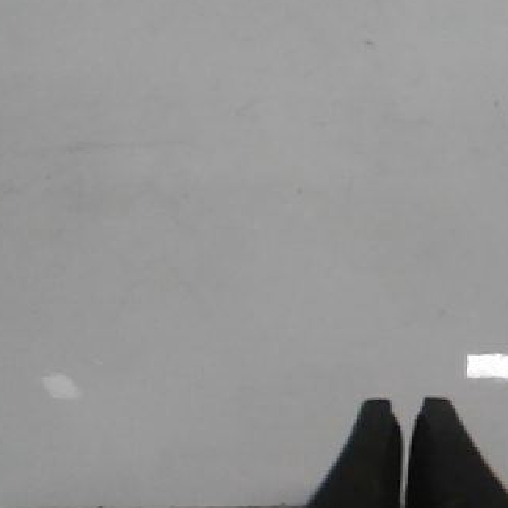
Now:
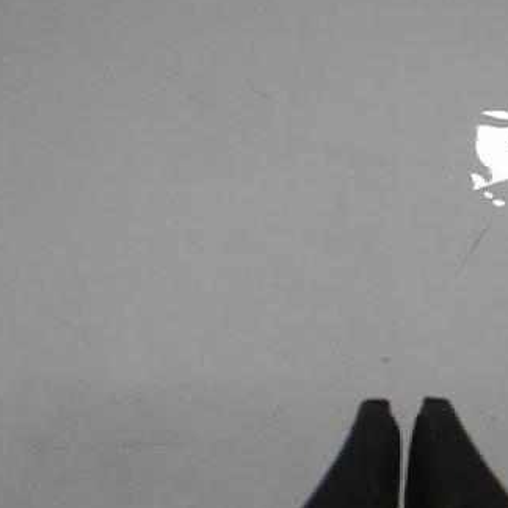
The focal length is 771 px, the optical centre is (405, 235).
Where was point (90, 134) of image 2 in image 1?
out of view
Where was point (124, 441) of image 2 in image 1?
[76, 144]
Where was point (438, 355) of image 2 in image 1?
[432, 35]
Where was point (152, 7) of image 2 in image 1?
out of view
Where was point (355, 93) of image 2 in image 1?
out of view
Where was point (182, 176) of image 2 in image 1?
out of view
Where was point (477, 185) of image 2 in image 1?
out of view
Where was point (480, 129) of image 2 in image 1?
out of view
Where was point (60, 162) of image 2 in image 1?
out of view
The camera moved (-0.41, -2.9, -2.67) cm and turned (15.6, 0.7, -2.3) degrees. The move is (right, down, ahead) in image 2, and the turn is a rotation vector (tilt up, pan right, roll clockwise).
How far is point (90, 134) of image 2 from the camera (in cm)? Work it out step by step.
Same point in image 1: out of view, so can't triangulate
Depth by eye: about 23.5 cm
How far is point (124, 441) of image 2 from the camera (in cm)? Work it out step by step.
Same point in image 1: (76, 144)
Lens distortion: small
Without the rotation = (76, 144) rotated by (-15.6, -0.7, 2.3) degrees = (64, 342)
Disparity in y = 342 - 441 = -99 px
Pixels from centre = 342 - 235 = 107 px
Depth = (focal length * move down - pixels from centre * move ahead) / disparity = (771 * (-2.9) - 107 * (-2.67)) / (-99) = (-2235.9 - (-285.69)) / (-99) = -1950.21 / (-99) = 19.7 cm
